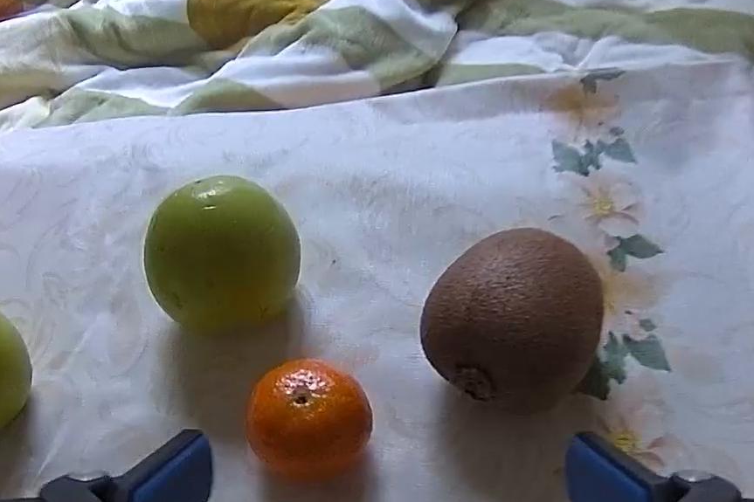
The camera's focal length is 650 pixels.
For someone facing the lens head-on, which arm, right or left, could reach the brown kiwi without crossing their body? Left.
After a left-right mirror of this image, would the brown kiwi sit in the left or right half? Left.
